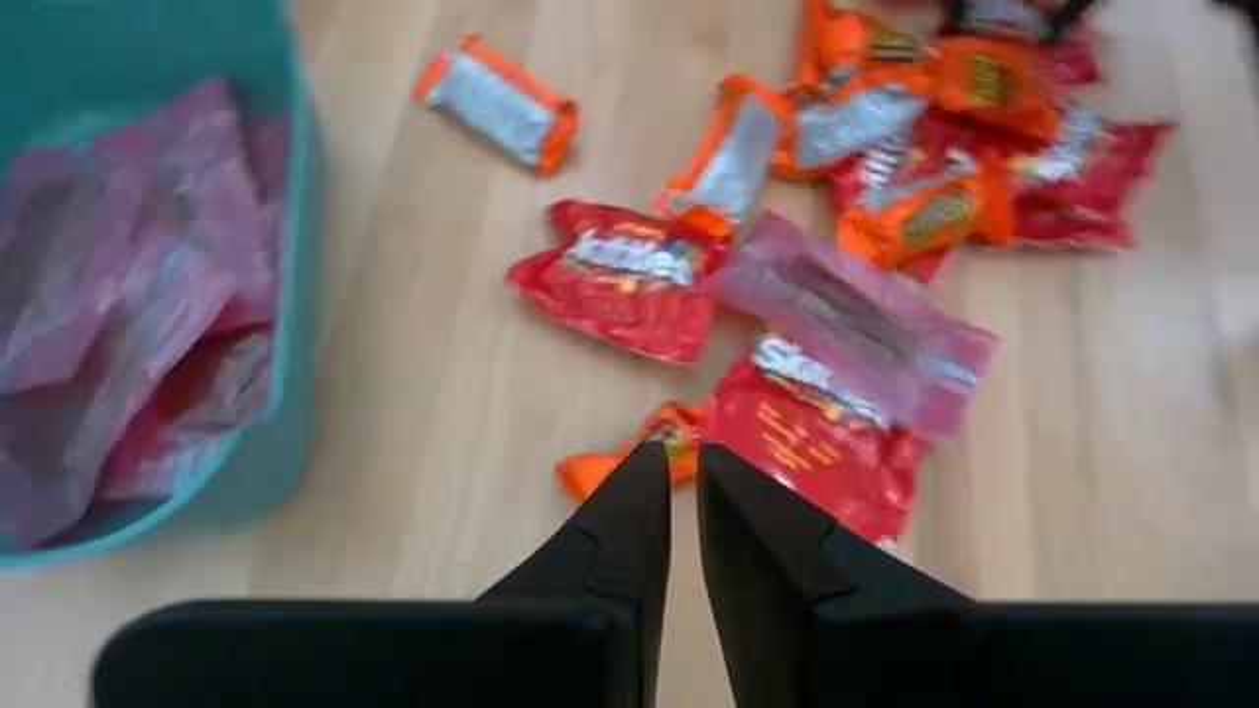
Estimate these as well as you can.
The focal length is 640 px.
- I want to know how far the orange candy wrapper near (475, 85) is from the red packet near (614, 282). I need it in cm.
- 10.7 centimetres
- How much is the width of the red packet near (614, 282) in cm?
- 7.0 centimetres
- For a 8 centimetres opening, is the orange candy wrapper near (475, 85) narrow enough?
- Yes
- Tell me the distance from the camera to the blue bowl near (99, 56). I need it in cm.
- 24.3 centimetres
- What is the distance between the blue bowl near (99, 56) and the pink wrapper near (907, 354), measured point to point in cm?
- 33.6 centimetres
